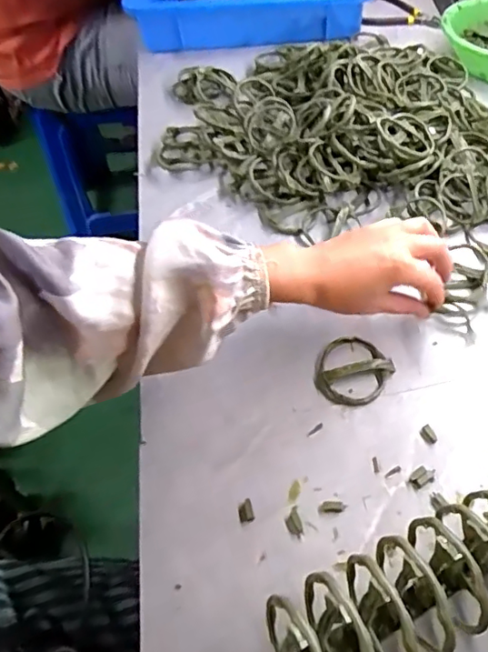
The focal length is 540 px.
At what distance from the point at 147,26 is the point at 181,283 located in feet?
2.03

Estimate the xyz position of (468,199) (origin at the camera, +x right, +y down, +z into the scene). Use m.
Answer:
(0.261, -0.147, 0.578)

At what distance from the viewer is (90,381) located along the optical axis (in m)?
0.42

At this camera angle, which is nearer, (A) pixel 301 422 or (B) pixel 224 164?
(A) pixel 301 422

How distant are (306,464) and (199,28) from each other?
0.72 meters

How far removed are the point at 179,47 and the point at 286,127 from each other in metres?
0.31

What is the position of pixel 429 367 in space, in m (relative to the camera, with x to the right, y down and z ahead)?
(0.174, 0.037, 0.479)

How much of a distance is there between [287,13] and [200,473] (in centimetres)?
72.0

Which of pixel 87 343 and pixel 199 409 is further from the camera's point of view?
pixel 199 409

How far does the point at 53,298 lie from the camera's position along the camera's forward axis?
0.37 meters

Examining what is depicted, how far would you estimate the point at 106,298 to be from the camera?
385mm

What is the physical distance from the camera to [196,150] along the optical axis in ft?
2.25

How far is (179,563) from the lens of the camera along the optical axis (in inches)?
16.10

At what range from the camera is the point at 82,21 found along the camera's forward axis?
1086mm

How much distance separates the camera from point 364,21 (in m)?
0.86

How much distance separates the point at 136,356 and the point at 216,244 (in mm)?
99

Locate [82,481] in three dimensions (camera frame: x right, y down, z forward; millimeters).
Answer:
(-319, 320, 1258)

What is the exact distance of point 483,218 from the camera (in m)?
0.57

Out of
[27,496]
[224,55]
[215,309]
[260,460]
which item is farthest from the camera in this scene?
[27,496]

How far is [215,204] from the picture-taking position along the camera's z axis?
24.99 inches

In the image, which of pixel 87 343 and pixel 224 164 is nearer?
pixel 87 343

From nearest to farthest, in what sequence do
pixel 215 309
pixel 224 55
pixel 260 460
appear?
pixel 215 309 → pixel 260 460 → pixel 224 55

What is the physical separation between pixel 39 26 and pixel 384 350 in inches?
39.96
